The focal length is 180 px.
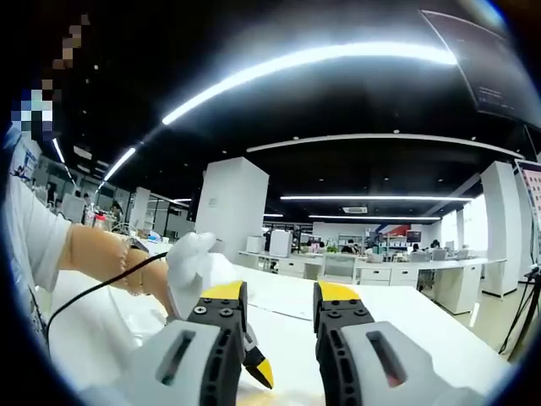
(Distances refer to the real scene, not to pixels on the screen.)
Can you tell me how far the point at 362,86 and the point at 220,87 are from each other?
5.438 feet

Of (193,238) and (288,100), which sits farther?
(288,100)

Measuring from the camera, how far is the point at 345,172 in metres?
3.605

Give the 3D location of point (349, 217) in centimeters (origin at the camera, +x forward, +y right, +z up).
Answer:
(489.6, 199.9, -34.7)

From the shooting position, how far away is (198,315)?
0.065 metres

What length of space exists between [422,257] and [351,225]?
230.7cm

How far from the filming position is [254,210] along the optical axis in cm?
372.8

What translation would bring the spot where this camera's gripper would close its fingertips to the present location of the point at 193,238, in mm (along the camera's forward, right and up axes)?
(5, -83, 28)

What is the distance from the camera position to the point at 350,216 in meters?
4.878

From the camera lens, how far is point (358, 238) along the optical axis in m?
4.695

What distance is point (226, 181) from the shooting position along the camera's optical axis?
3.418 m

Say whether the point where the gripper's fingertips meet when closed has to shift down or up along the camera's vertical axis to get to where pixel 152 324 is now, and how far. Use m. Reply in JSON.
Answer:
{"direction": "down", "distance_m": 0.176}

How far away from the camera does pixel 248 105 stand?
7.129ft

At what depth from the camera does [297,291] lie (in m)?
0.737

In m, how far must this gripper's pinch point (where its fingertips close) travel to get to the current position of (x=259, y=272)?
1.057

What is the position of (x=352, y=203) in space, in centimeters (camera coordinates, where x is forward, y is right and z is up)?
(473.0, 203.3, 6.7)

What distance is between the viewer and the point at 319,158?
3329 mm

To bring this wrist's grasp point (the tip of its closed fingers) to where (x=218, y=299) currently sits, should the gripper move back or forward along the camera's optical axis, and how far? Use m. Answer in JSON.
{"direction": "back", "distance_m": 0.045}

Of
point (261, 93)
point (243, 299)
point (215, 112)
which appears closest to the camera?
point (243, 299)

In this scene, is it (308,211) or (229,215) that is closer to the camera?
(229,215)

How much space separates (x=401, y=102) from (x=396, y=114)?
0.235 meters

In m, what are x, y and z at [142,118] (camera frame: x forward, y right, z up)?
(2.238, -2.532, 1.596)

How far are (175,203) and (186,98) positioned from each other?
3.320 metres

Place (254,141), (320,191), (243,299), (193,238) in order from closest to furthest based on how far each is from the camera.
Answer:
(243,299), (193,238), (254,141), (320,191)

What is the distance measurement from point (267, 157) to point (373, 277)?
2906 mm

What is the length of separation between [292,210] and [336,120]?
3.226 meters

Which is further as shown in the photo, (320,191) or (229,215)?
(320,191)
